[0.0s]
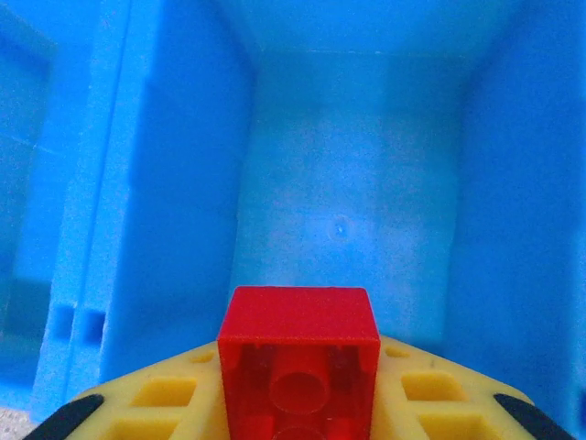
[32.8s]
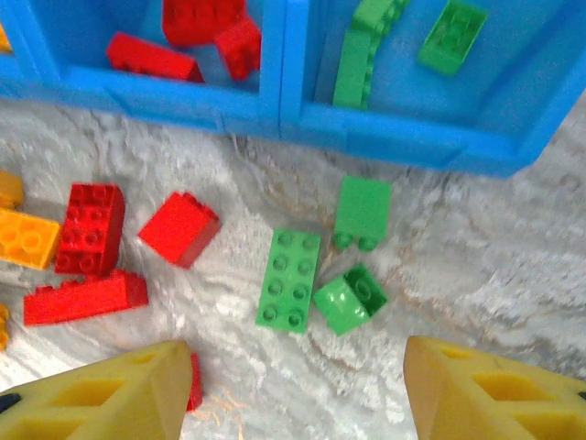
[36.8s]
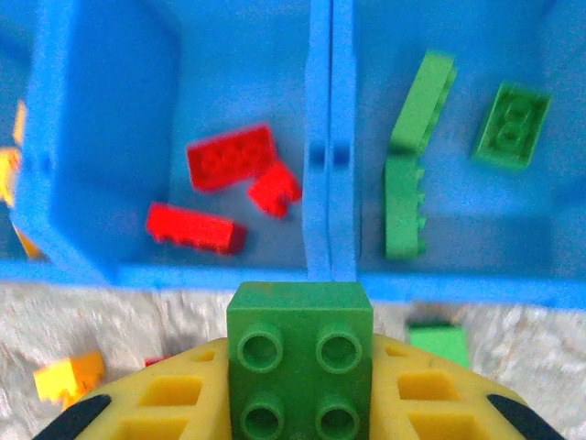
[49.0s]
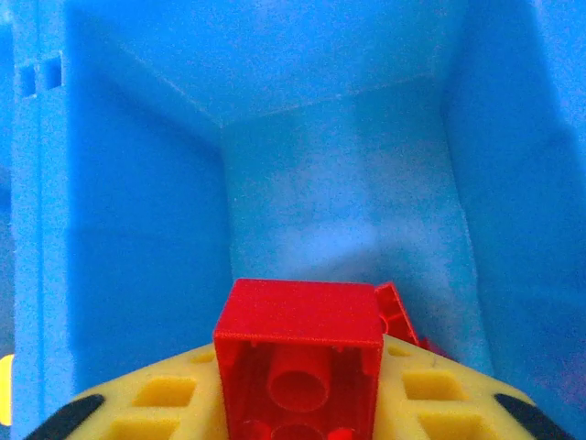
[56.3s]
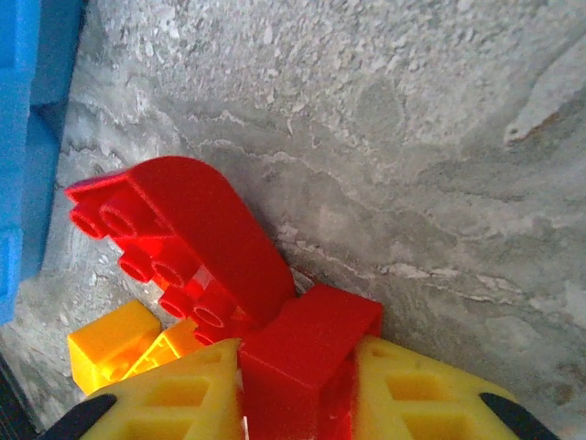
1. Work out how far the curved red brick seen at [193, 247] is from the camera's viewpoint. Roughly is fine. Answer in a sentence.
It's 8cm away.
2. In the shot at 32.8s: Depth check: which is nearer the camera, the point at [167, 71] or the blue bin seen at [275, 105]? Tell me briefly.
The blue bin seen at [275, 105].
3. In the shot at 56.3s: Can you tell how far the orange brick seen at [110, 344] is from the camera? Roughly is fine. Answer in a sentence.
Its depth is about 14cm.
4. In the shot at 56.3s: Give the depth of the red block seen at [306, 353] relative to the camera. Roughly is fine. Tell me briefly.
8cm, roughly.
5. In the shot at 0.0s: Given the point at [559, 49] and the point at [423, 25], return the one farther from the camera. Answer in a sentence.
My answer is the point at [423, 25].
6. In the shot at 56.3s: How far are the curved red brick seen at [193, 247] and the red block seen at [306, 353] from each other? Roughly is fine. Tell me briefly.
Approximately 3cm.
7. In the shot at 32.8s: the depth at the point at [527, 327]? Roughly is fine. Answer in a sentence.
It's roughly 24cm from the lens.
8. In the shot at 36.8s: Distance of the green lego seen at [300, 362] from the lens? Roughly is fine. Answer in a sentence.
The depth is 7cm.
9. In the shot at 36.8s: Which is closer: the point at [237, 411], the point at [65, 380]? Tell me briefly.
Should be the point at [237, 411].
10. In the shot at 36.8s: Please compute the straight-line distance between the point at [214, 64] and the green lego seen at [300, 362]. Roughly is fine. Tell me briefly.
Approximately 28cm.
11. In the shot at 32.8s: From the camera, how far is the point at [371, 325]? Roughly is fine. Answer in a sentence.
I'd estimate 24cm.
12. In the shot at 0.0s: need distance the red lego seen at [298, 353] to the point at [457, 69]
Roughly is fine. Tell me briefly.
approx 20cm
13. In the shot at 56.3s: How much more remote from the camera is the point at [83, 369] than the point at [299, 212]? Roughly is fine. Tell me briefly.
Roughly 5cm farther from the camera.
